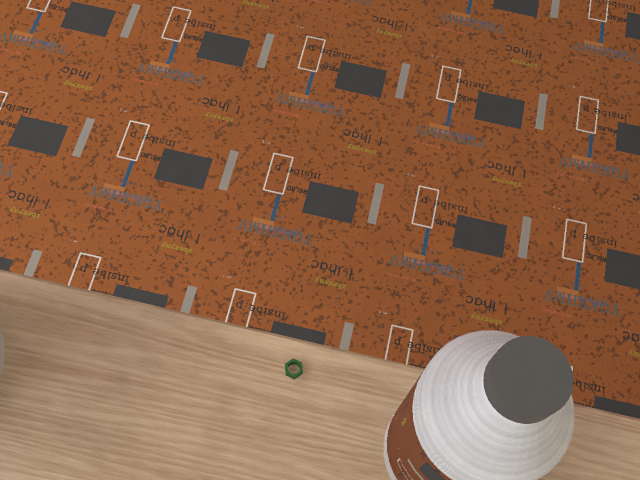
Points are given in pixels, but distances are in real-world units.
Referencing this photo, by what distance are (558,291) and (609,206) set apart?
0.604ft

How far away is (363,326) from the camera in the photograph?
4.072ft

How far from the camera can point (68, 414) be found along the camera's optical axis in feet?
1.46

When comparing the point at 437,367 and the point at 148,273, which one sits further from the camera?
the point at 148,273

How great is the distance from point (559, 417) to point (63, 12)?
1.33 m

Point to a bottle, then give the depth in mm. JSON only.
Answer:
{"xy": [484, 412], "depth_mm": 313}

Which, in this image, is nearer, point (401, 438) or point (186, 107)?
point (401, 438)

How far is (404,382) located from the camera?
0.46m

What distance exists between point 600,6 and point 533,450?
1.38m

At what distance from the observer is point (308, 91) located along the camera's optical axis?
4.615ft

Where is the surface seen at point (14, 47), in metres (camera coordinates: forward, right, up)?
(1.408, -0.528, 0.333)

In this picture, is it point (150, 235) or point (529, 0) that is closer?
point (150, 235)

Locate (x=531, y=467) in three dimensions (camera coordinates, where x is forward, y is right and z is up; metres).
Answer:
(0.325, 0.084, -0.091)

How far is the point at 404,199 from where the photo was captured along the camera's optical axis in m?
1.33

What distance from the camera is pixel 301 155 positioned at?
53.34 inches

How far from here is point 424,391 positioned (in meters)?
0.34

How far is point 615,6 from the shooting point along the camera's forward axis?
1.52 m

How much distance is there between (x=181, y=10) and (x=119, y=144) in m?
0.29
